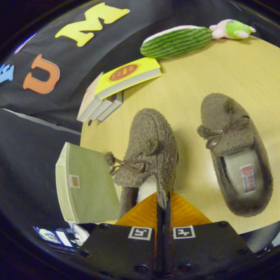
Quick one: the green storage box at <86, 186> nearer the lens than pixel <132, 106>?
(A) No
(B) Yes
B
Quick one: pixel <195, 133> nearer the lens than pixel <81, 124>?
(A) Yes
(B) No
A
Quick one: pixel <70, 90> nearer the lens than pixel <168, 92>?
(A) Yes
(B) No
B
